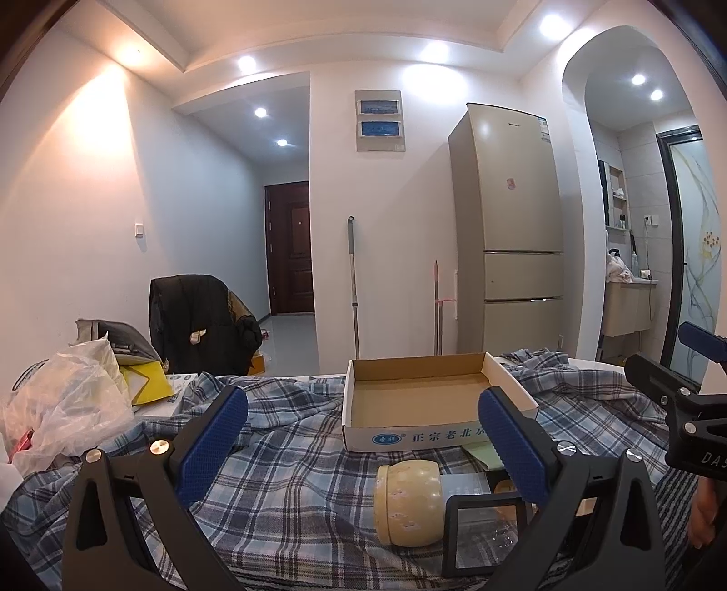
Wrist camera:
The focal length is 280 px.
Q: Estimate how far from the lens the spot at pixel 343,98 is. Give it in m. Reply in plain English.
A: The spot at pixel 343,98 sits about 1.53 m away.
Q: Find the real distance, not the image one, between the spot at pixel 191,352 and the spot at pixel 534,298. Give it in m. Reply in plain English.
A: ~1.83 m
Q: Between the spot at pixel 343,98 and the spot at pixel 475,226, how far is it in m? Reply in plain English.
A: Estimated: 1.26 m.
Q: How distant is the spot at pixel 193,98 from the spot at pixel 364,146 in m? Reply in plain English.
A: Looks like 1.56 m.
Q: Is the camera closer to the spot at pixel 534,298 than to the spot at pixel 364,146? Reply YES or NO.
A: YES.
